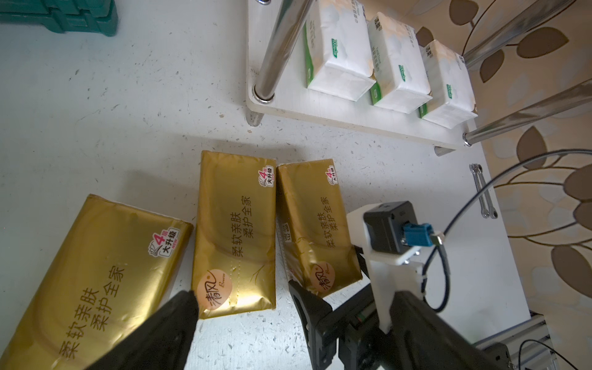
<question>Estimate the distance between the camera and the white pack at column 338, row 57. I need it in m.</question>
<answer>0.261</answer>
<question>From the hand camera, give the white pack at column 338, row 57's vertical offset from the gripper centerline. I need it in m.</question>
<answer>0.105 up</answer>
<question>Sideways, where's the white pack at column 338, row 57 compared to the fingertips in m?</question>
<answer>0.055 right</answer>
